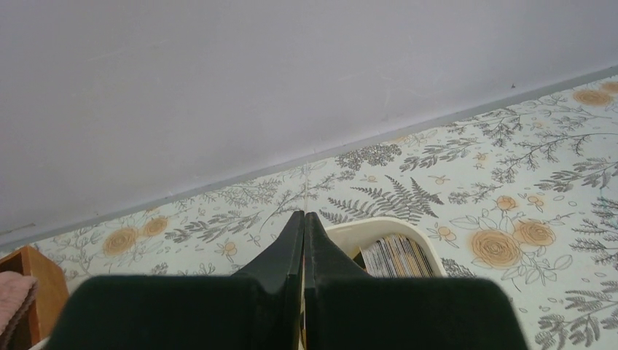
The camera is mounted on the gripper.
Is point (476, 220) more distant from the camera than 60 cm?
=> No
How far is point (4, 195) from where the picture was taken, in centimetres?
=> 34.8 cm
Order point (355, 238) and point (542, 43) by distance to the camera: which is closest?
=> Point (355, 238)
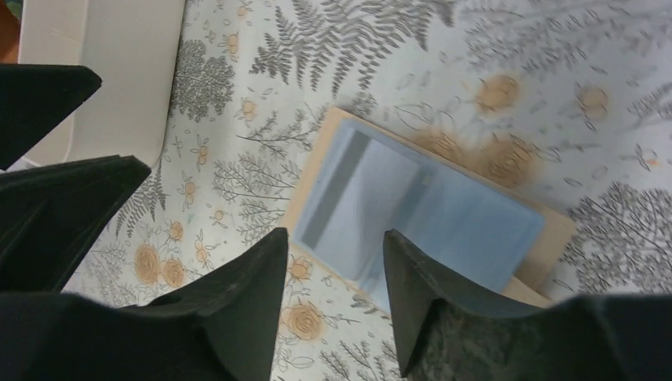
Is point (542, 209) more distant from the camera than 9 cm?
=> Yes
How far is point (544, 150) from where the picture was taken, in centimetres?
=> 18.5 cm
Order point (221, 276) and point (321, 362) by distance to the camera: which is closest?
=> Point (221, 276)
